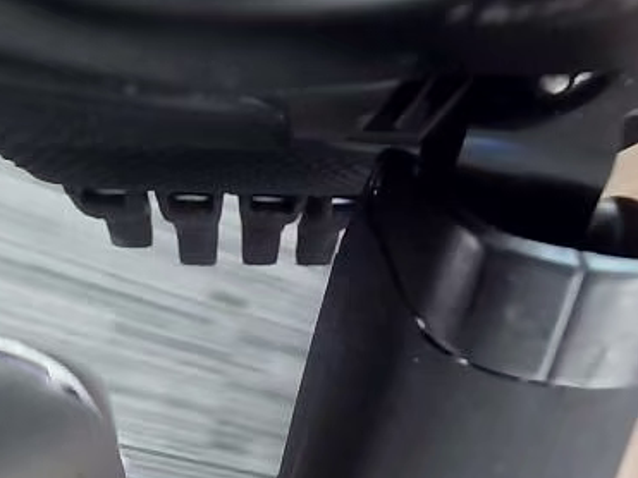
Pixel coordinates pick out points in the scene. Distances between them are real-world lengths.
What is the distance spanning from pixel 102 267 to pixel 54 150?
1.820 feet

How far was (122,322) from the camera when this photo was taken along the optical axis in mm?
568

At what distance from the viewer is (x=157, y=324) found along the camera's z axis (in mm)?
584

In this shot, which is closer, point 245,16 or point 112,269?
point 245,16

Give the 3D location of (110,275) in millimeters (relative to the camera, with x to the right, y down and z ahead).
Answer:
(-240, 42, 577)

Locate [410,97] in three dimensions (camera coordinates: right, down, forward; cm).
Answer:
(0.8, -1.3, 5.3)

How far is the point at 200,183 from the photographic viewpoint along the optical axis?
0.082 metres

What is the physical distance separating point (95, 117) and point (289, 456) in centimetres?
4.4

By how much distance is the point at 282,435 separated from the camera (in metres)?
0.608

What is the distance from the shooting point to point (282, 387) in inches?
24.64

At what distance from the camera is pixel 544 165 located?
4.9cm

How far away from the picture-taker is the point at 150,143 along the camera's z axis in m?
0.065

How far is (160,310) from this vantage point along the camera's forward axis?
59.0 cm

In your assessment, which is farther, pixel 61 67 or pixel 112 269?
pixel 112 269

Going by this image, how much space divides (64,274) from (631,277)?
59.9 centimetres

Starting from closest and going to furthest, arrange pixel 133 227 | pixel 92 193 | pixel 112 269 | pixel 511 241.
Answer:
pixel 511 241 < pixel 92 193 < pixel 133 227 < pixel 112 269

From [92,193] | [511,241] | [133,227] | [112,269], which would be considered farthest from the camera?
[112,269]

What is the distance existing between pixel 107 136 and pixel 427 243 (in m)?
0.041

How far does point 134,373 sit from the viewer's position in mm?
557

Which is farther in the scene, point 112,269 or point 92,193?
point 112,269

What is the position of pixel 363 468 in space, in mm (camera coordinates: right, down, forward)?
(4, 22, 47)

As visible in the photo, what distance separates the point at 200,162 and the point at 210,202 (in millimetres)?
31

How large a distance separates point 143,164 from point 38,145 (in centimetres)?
1.3
